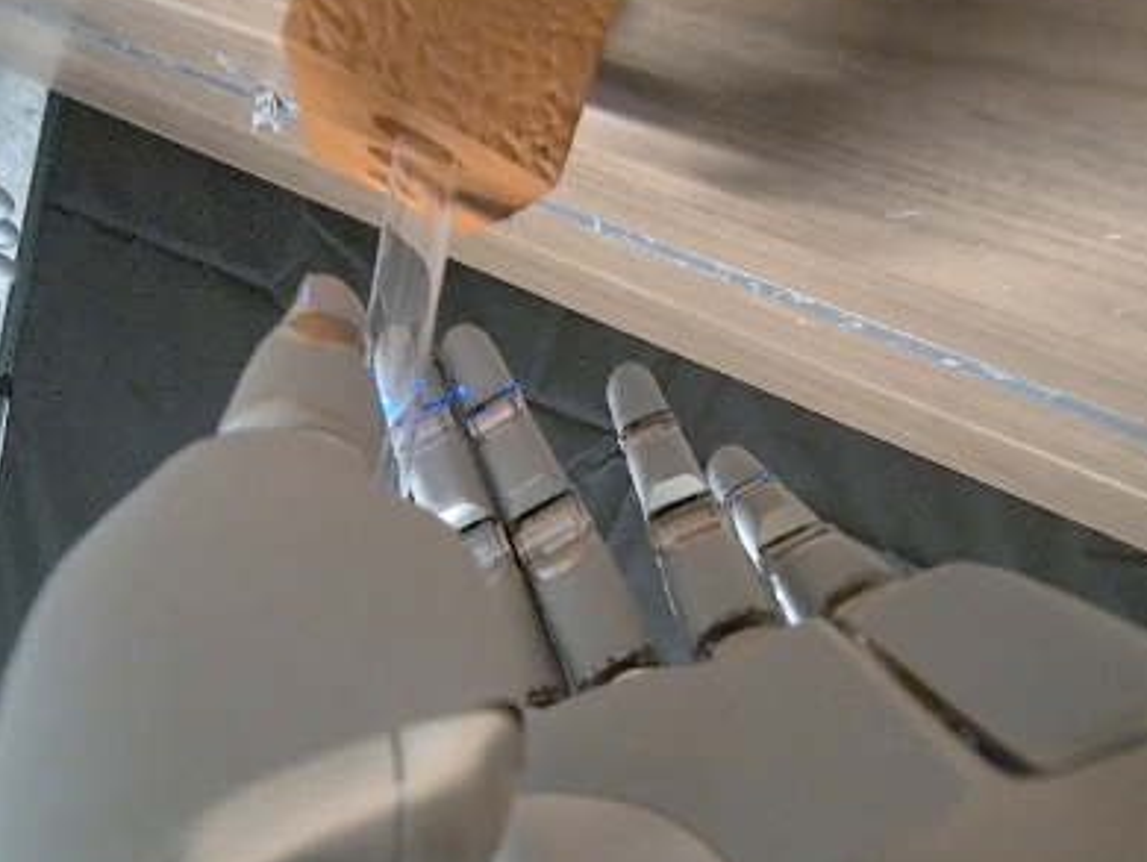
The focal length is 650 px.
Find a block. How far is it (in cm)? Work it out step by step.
Location: (448, 63)
Endpoints: (298, 95), (586, 95)
Span in pixels = 586 - 298 = 288 px
Real span ≈ 5.6 cm
Depth = focal length · real span / span in pixels = 650 · 5.6 / 288 = 12.6 cm
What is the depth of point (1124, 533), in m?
0.426
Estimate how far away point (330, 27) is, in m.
0.110
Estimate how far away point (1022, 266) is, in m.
0.159
